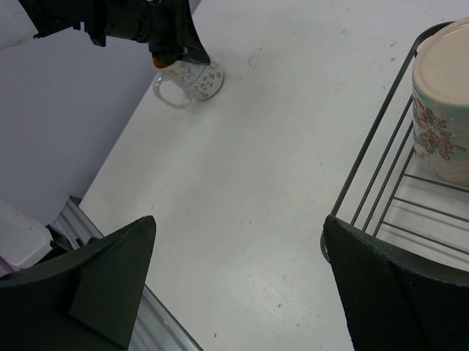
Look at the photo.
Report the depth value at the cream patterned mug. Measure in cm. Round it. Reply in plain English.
19 cm, roughly.
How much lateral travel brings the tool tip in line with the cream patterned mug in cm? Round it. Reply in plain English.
Close to 14 cm right.
